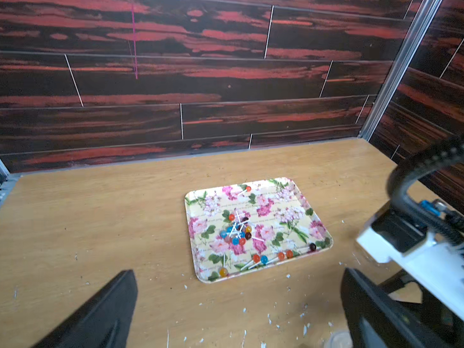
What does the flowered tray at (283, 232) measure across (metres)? Roughly 0.202m
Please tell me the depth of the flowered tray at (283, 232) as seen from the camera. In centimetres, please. Roughly 47.2cm
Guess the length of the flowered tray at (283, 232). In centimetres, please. Roughly 29.3cm
